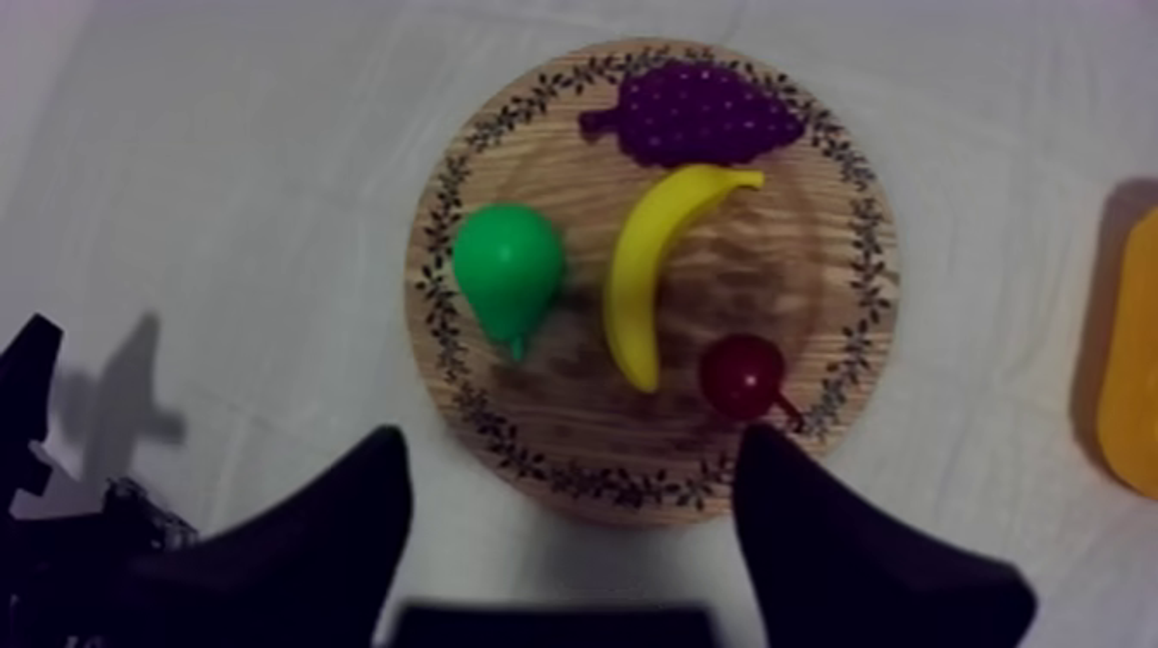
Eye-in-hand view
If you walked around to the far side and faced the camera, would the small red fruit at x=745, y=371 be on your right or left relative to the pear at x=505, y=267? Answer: left
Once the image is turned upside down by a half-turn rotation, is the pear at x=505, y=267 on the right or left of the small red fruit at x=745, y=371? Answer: right
